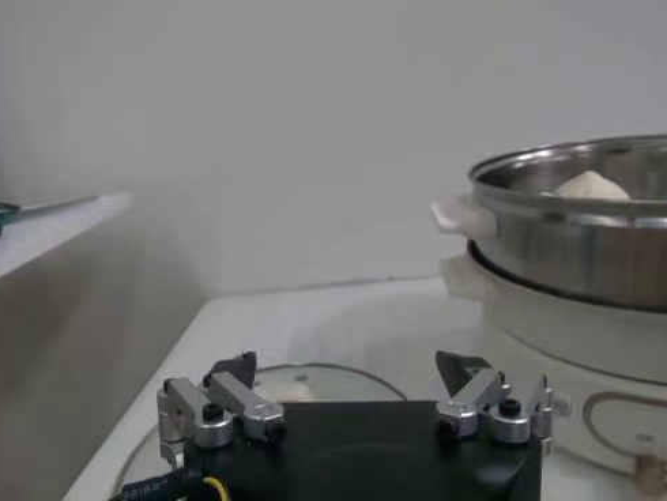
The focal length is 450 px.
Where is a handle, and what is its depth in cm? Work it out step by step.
Pixel: (463, 218)
Endpoints: (438, 226), (492, 213)
Span in the image = √((492 - 438)² + (226 - 213)²) = 56 px
Physical span ≈ 4.4 cm
Depth = focal length · physical span / span in the image = 450 · 4.4 / 56 = 35.4 cm
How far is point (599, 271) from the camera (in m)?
0.29
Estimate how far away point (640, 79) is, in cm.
63.1
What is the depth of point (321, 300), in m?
0.72
